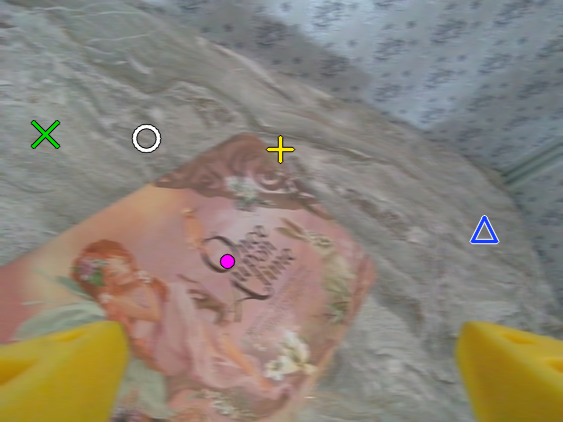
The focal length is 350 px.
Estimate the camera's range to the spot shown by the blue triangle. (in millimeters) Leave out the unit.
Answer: 624
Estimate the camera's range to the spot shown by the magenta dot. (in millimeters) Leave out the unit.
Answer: 242
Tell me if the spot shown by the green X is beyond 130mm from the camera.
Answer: yes
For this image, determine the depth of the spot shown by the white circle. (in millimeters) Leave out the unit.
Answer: 357
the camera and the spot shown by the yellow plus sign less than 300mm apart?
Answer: no
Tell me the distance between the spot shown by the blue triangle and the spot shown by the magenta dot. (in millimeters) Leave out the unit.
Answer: 555
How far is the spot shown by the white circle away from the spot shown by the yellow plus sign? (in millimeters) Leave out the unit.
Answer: 166
